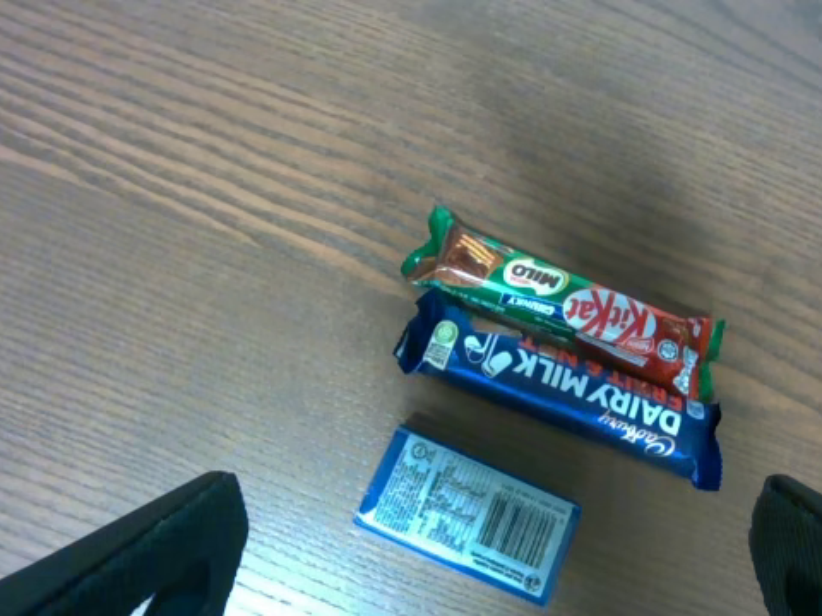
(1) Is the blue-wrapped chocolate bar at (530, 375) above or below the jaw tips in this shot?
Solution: above
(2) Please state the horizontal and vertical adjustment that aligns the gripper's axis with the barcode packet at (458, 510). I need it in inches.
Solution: 0.5 inches left, then 3.3 inches down
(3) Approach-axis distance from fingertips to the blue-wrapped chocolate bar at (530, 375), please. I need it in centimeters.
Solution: 12.0 centimeters
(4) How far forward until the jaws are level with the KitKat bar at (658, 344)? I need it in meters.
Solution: 0.132 meters
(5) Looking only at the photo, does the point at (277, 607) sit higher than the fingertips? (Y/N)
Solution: N
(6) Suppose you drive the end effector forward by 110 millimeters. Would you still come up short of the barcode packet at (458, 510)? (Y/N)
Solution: N
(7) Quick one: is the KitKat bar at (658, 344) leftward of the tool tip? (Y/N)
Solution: N
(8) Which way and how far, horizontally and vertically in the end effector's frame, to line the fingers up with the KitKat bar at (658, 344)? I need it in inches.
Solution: 2.7 inches right, then 1.8 inches down
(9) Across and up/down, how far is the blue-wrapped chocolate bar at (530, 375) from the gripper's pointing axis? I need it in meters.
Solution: 0.015 meters right, then 0.052 meters down
